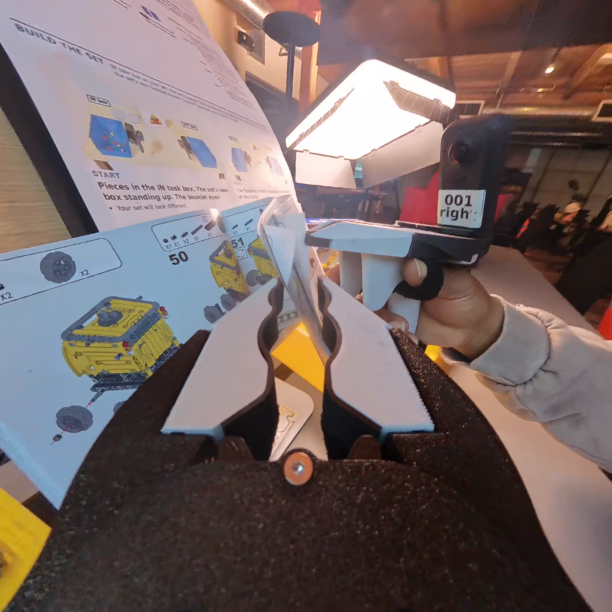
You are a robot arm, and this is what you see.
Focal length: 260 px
range offset the yellow bin @ (298, 354) behind the large printed poster board @ (159, 109) (m) = 0.234
range offset the lit lamp panel @ (364, 112) behind point (303, 281) (m) = 0.310
range offset the pale counter @ (546, 496) behind point (424, 377) (m) = 0.242
